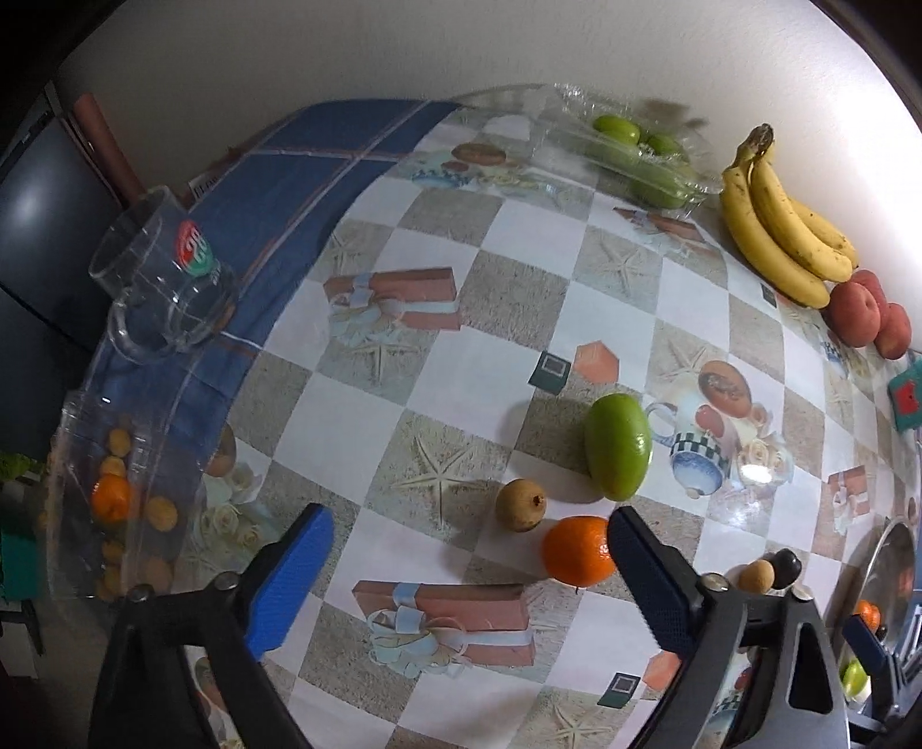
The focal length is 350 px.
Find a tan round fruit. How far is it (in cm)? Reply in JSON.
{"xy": [520, 500], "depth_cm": 16.2}
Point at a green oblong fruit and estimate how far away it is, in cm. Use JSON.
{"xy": [619, 441], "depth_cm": 15.9}
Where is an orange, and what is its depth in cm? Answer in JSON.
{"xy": [574, 547], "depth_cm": 14.2}
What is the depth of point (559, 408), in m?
0.198
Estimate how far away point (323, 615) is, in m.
0.161
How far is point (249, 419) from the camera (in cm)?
19.8
